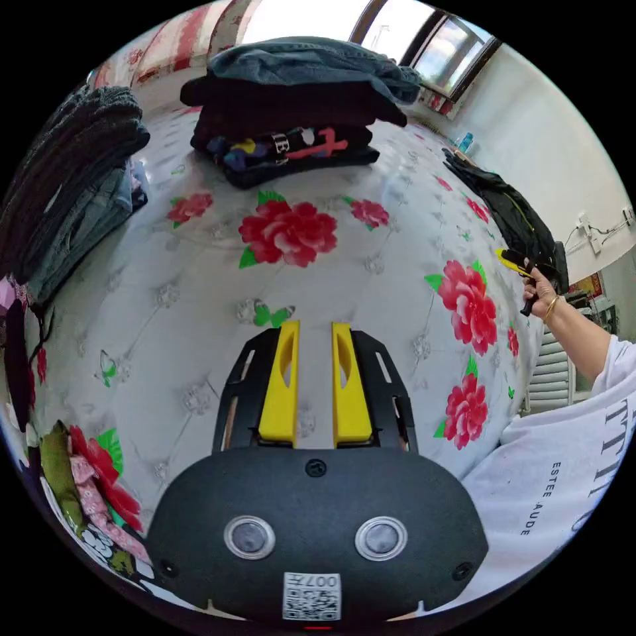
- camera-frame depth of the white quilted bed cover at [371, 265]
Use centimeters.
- approximately 26.0 centimeters
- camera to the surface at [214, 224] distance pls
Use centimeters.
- approximately 22.5 centimeters
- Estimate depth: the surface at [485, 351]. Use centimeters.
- approximately 27.2 centimeters
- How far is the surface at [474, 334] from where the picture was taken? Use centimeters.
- approximately 27.4 centimeters
